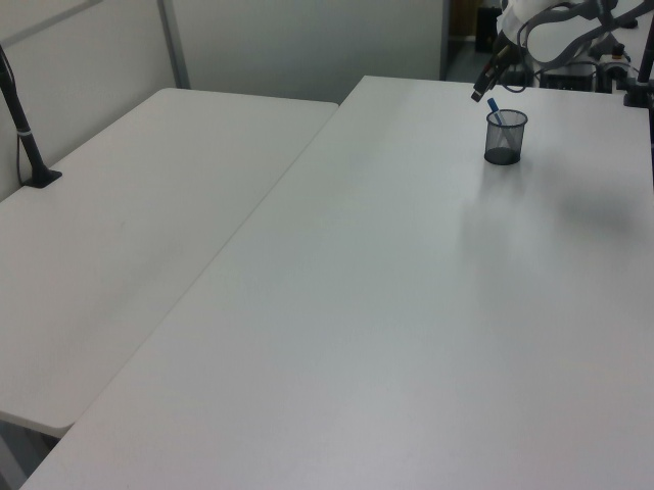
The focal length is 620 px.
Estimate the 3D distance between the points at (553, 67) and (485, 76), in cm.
19.4
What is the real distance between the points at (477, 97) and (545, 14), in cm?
30.8
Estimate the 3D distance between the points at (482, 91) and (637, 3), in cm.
39.7
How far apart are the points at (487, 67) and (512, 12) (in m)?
0.14
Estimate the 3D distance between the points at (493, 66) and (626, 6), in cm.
34.5
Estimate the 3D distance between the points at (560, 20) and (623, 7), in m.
0.10
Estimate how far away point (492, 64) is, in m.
1.30
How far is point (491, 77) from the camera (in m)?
1.29
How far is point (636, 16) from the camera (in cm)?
98.3
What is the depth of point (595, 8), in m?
1.01
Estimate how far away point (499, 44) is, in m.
1.27
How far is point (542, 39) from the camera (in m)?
1.08
